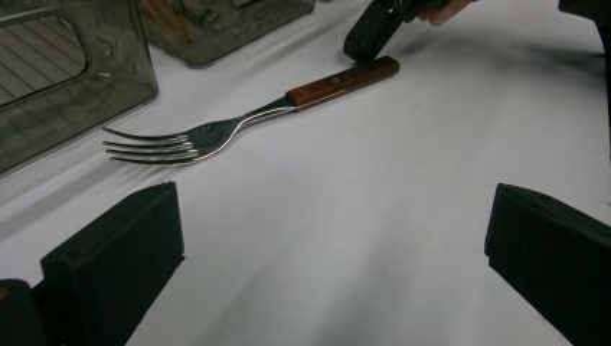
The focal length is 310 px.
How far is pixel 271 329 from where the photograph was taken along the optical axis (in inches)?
4.70

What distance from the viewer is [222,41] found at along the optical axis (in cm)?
21.7

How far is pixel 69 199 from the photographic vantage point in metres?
0.14

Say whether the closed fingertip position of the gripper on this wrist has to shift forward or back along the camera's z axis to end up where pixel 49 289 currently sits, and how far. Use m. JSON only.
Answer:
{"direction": "back", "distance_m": 0.061}

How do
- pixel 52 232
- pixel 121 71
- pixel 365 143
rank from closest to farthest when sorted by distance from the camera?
pixel 52 232
pixel 121 71
pixel 365 143

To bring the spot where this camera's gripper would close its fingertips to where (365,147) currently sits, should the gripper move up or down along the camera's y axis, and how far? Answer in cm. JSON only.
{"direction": "up", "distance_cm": 2.3}

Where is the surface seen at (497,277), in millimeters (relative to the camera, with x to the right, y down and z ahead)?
(91, 49, 147)

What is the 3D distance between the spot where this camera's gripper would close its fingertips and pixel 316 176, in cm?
5.8

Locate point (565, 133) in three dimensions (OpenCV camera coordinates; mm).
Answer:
(194, -30, 232)

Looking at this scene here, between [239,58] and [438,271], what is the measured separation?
192mm

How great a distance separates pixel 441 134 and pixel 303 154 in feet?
0.32

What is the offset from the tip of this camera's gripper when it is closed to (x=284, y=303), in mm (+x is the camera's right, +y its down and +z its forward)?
(-18, 45, 13)

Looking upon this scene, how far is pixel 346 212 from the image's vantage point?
15.9 centimetres

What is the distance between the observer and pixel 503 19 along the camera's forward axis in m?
0.36

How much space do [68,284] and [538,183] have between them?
0.763ft

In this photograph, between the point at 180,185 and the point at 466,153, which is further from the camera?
the point at 466,153

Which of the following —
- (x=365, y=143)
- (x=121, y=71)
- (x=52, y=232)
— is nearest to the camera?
(x=52, y=232)

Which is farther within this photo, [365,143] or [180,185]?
[365,143]

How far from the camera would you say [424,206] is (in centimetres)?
16.8

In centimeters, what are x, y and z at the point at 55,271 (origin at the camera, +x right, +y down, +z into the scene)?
(-4.3, 1.7, 5.3)

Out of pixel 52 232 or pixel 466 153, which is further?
pixel 466 153

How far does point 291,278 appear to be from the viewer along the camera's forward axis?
0.13 m

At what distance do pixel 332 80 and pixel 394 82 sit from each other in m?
0.06

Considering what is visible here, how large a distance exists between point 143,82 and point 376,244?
155mm

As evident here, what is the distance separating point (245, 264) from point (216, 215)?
2.8 centimetres

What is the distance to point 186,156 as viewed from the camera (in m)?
0.17

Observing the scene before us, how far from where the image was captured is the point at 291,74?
0.23 metres
